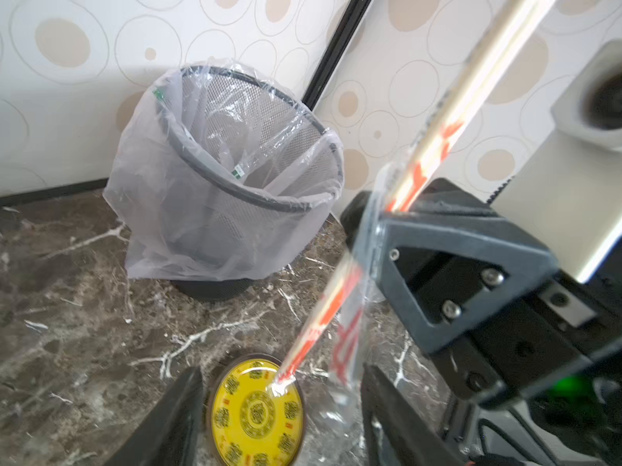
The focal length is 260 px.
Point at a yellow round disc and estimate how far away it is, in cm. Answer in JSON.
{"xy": [256, 411], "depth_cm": 38.4}
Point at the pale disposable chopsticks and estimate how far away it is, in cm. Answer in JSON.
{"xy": [477, 92], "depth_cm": 7.5}
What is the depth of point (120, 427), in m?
0.317
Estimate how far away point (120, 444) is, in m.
0.309
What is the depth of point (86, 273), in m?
0.393
